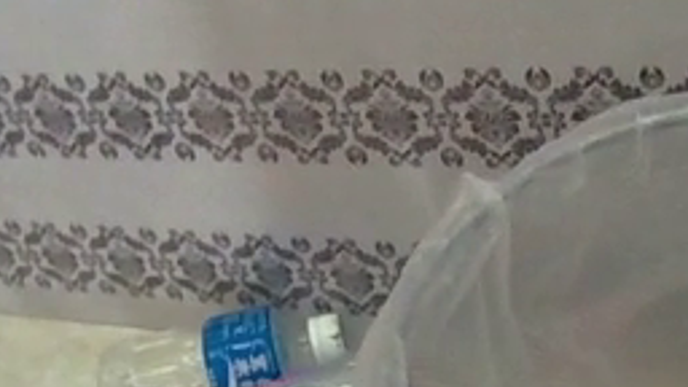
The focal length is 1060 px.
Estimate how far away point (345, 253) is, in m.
0.69
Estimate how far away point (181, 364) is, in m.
0.71
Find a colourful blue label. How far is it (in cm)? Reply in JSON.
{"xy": [243, 353], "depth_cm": 68.4}
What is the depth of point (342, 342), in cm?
70.2
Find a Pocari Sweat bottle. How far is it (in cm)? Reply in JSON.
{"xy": [165, 380], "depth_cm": 70.8}
